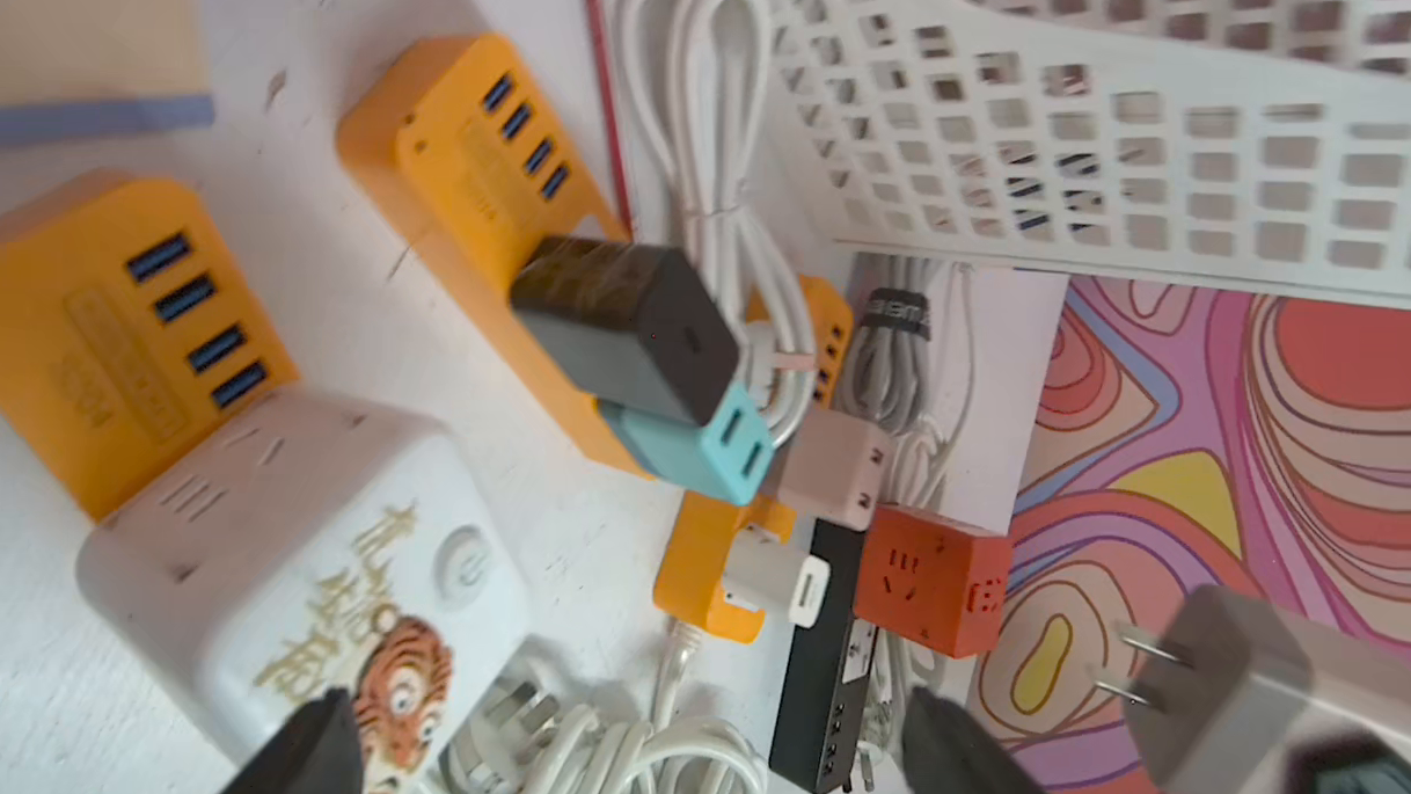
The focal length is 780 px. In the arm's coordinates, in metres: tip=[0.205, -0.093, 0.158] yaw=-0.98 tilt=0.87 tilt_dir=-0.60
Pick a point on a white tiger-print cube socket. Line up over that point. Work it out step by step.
White tiger-print cube socket: at (302, 574)
Where the gripper would land: (357, 566)
Offset right in the picture: about -0.008 m
Offset up in the picture: about 0.002 m
Picture right, in the arm's axes = (cos(yaw), sin(yaw)) = (cos(-0.98), sin(-0.98)) = (0.557, -0.830)
Picture up, in the arm's axes = (-sin(yaw), cos(yaw)) = (0.830, 0.557)
Move = offset right * picture right + offset up * picture up = -0.008 * (0.557, -0.830) + 0.002 * (0.830, 0.557) = (-0.003, 0.008) m
Target = tip + move = (0.205, -0.093) + (-0.003, 0.008) = (0.202, -0.085) m
Length of the move = sqrt((-0.003)^2 + 0.008^2) = 0.009 m
Already lined up (within 0.02 m)? 0.009 < 0.02, so yes
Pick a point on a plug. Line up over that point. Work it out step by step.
Plug: at (1252, 696)
Where the gripper would land: (357, 566)
Offset right in the picture: about 0.134 m
Offset up in the picture: about -0.038 m
Picture right, in the arm's axes = (cos(yaw), sin(yaw)) = (cos(-0.98), sin(-0.98)) = (0.557, -0.830)
Picture up, in the arm's axes = (-sin(yaw), cos(yaw)) = (0.830, 0.557)
Move = offset right * picture right + offset up * picture up = 0.134 * (0.557, -0.830) + (-0.038) * (0.830, 0.557) = (0.043, -0.132) m
Target = tip + move = (0.205, -0.093) + (0.043, -0.132) = (0.248, -0.225) m
Length of the move = sqrt(0.043^2 + (-0.132)^2) = 0.139 m
Already lined up (within 0.02 m)? 0.139 >= 0.02, so no
